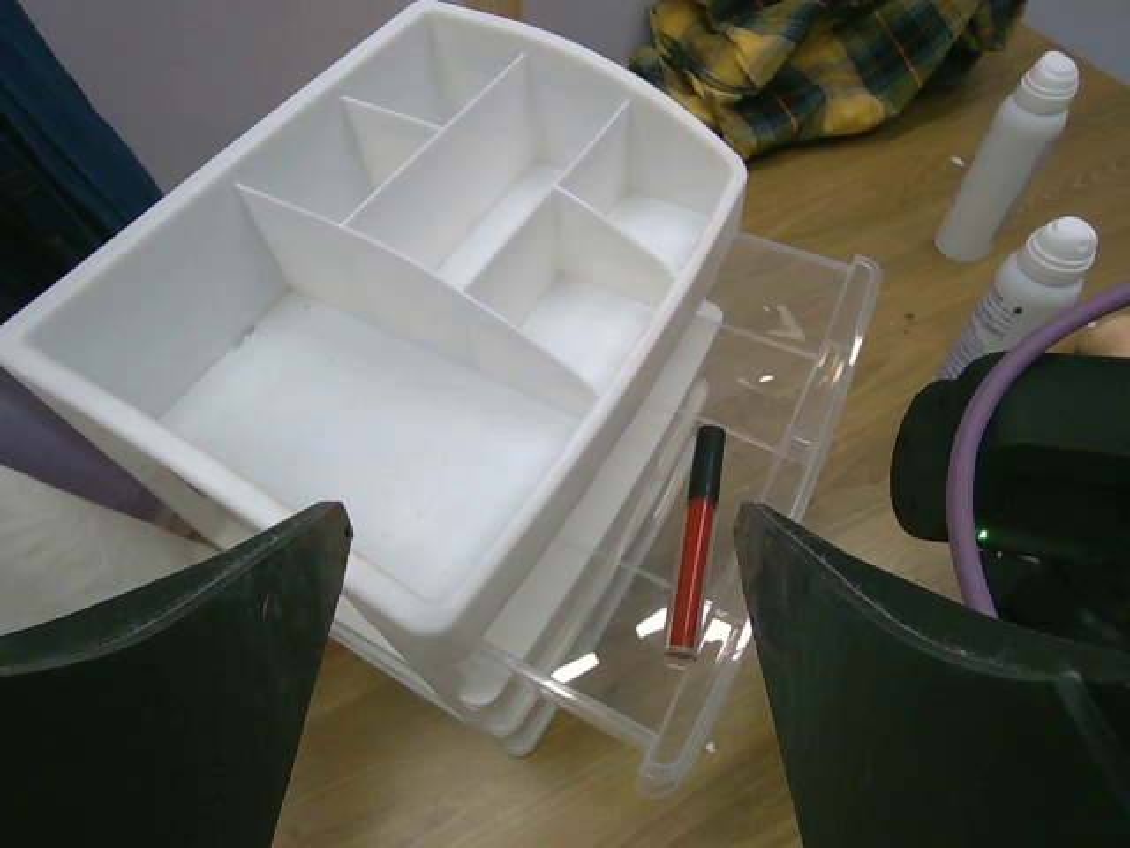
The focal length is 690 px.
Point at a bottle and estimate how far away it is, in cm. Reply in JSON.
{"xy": [1030, 122], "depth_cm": 46.4}
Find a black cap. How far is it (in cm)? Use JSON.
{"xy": [703, 486], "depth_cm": 29.7}
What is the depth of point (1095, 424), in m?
0.200
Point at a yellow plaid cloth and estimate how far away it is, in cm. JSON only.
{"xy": [783, 71], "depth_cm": 62.9}
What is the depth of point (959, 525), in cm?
20.4
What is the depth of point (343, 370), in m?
0.275
